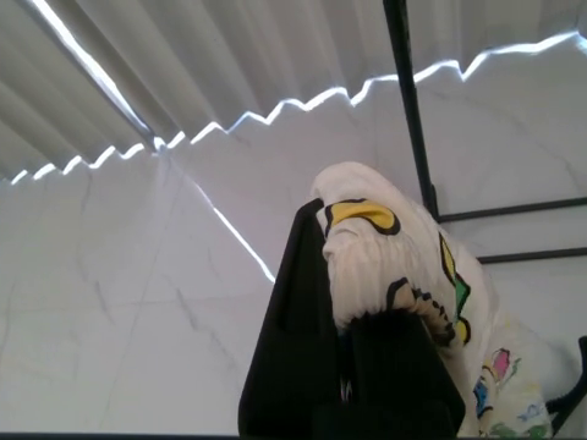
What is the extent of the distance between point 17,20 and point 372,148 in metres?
1.322

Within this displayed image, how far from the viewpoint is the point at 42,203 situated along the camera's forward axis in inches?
74.05

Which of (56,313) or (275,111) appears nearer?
(56,313)

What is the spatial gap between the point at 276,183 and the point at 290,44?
1.687ft

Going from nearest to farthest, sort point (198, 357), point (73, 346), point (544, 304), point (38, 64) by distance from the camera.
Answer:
point (544, 304)
point (198, 357)
point (73, 346)
point (38, 64)

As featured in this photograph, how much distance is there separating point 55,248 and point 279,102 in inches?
44.14

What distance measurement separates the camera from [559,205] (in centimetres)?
101.6

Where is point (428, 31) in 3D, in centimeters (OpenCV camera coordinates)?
(47.0, -65.7, 137.6)

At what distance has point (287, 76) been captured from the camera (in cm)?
156.7

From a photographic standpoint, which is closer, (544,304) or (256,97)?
(544,304)

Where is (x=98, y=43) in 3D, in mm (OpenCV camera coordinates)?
(-701, -636, 1417)

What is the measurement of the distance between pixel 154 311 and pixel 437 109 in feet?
3.820

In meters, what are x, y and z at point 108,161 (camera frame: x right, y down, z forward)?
(-0.886, -0.278, 1.893)

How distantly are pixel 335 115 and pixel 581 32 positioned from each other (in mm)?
846

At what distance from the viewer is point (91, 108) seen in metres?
1.699

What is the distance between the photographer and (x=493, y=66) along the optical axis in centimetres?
138.9

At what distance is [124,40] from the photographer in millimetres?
1411

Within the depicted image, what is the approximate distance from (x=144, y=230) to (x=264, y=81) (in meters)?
0.750

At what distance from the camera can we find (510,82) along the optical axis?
4.346 feet

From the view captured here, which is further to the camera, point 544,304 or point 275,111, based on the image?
point 275,111

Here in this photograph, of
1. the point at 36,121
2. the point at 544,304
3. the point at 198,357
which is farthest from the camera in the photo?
the point at 36,121

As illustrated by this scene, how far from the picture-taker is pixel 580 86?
1.220 meters

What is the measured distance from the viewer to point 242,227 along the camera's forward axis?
1.360 meters
